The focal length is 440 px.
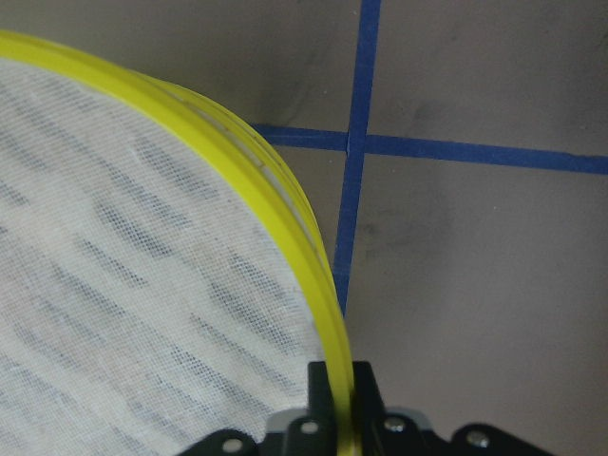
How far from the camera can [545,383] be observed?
10.68 inches

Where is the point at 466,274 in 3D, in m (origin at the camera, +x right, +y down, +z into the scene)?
(0.091, 0.028, 0.255)

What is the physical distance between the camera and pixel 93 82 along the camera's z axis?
121mm

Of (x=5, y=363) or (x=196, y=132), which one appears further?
(x=5, y=363)

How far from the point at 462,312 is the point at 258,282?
0.152 m

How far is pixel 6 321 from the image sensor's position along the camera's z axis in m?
0.168

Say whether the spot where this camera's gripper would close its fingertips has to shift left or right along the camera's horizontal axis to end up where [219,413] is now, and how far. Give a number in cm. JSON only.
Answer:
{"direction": "left", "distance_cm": 4.7}

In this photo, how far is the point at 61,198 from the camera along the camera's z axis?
6.23 inches

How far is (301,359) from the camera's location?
161 millimetres

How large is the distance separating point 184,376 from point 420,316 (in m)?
0.144

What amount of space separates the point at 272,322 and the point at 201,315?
2.9 centimetres

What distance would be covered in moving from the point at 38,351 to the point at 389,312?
0.176 meters

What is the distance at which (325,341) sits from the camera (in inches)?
5.25

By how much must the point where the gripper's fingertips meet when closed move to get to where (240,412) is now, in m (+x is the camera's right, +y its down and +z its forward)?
(-0.038, 0.014, 0.014)

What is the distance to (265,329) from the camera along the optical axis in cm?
16.3

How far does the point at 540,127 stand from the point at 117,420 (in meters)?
0.249

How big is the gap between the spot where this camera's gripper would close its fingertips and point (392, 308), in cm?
10.6

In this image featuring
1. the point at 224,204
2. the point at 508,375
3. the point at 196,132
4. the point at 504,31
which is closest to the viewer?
the point at 196,132

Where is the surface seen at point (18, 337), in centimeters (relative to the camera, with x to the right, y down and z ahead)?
(-11.3, 4.4, 17.0)

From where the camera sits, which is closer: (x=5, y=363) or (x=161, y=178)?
(x=161, y=178)

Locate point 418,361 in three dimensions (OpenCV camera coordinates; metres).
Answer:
(0.066, 0.083, 0.266)

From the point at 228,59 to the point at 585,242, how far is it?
0.224 m

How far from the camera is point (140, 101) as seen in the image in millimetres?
121

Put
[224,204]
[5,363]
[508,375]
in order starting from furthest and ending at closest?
[508,375]
[5,363]
[224,204]

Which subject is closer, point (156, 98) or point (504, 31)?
point (156, 98)

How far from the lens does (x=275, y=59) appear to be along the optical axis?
227 millimetres

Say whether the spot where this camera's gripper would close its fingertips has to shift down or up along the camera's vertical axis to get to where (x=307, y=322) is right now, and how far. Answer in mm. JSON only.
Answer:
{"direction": "up", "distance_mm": 26}
